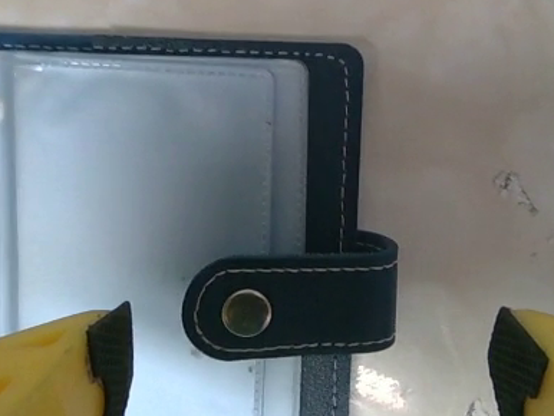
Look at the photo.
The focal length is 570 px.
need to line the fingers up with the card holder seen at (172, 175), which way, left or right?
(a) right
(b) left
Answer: b
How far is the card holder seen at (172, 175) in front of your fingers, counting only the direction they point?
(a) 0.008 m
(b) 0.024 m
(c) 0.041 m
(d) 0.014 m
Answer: c
